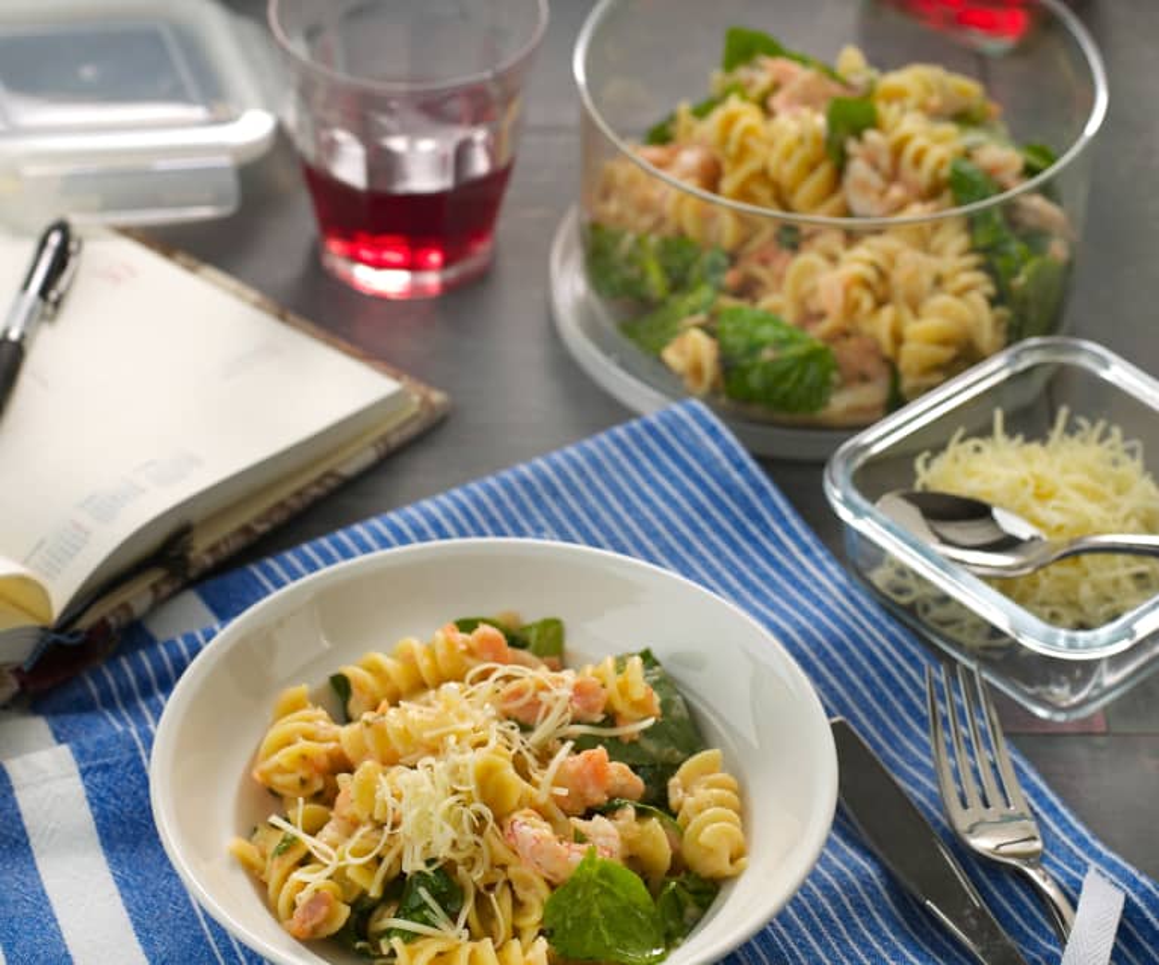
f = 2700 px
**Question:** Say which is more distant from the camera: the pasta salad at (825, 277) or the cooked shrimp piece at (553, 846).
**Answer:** The pasta salad is deeper.

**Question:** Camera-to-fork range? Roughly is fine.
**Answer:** Looks like 85 centimeters.

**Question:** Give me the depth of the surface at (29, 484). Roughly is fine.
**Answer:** Depth: 94 centimeters.

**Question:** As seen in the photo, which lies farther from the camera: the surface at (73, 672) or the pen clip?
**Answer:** The pen clip is the farther one.

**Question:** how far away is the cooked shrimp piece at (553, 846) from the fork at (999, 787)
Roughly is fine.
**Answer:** My estimate is 17 centimeters.

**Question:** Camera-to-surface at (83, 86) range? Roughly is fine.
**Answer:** The depth is 114 centimeters.

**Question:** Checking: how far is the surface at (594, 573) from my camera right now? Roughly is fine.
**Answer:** Roughly 85 centimeters from the viewpoint.

